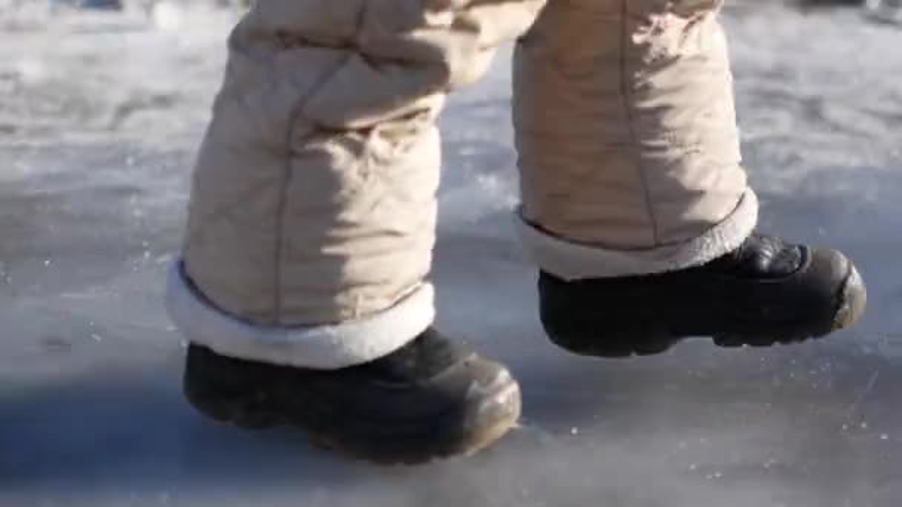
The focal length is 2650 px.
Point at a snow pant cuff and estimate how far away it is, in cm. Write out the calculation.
Pixel: (297, 338)
Edge pixels: (172, 320), (425, 329)
Span in pixels = √((425 − 172)² + (329 − 320)²) = 253 px
Real span ≈ 14.1 cm
Distance = focal length × real span ÷ span in pixels = 2650 × 14.1 ÷ 253 = 147.7 cm
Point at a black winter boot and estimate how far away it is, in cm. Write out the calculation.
Pixel: (368, 401)
Edge pixels: (184, 389), (519, 406)
Span in pixels = √((519 − 184)² + (406 − 389)²) = 335 px
Real span ≈ 19.1 cm
Distance = focal length × real span ÷ span in pixels = 2650 × 19.1 ÷ 335 = 151.1 cm
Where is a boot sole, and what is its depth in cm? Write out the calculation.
Pixel: (387, 443)
Edge pixels: (189, 402), (515, 426)
Span in pixels = √((515 − 189)² + (426 − 402)²) = 327 px
Real span ≈ 18.6 cm
Distance = focal length × real span ÷ span in pixels = 2650 × 18.6 ÷ 327 = 150.7 cm
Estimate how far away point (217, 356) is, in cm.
151.5
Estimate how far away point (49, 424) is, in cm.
161.1
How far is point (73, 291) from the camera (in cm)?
180.7
